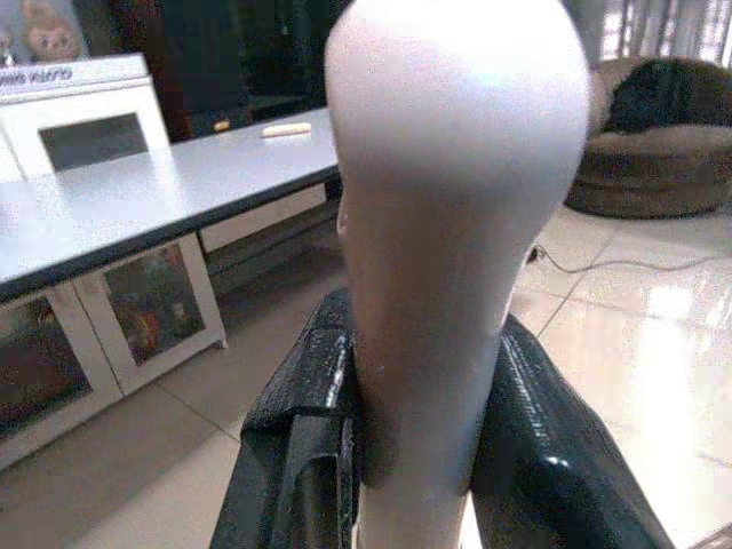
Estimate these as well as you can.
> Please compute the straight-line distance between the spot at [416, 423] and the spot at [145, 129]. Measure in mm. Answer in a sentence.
The actual distance between the spot at [416, 423] and the spot at [145, 129] is close to 1259 millimetres.
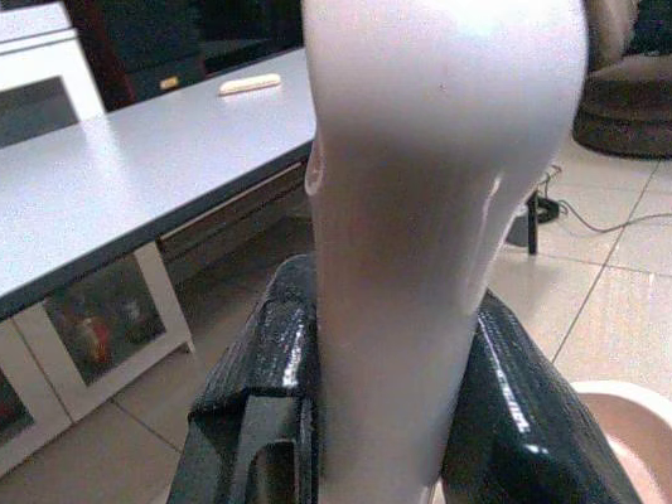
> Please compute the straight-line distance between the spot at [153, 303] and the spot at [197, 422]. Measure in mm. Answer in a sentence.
The actual distance between the spot at [153, 303] and the spot at [197, 422] is close to 1237 millimetres.
